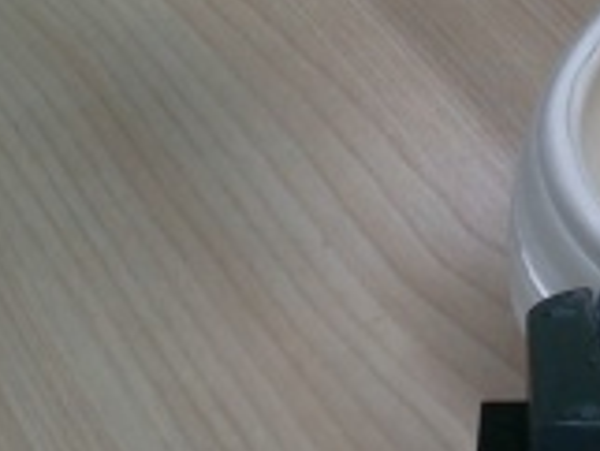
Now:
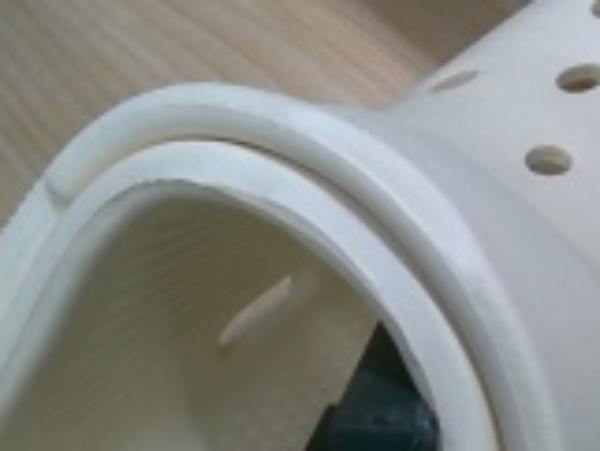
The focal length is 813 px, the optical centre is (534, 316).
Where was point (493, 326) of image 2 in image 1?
out of view
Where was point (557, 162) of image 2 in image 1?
out of view
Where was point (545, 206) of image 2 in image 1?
out of view
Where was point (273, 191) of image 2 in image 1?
moved
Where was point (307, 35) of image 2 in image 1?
out of view
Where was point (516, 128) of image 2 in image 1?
out of view
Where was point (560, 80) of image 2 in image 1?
out of view
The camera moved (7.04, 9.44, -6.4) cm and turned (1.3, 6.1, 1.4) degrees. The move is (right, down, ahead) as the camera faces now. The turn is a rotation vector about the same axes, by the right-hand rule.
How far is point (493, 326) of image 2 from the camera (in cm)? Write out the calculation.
In image 1: out of view, so can't triangulate
Depth: about 7.4 cm
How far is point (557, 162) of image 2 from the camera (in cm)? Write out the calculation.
In image 1: out of view, so can't triangulate
Depth: about 10.8 cm
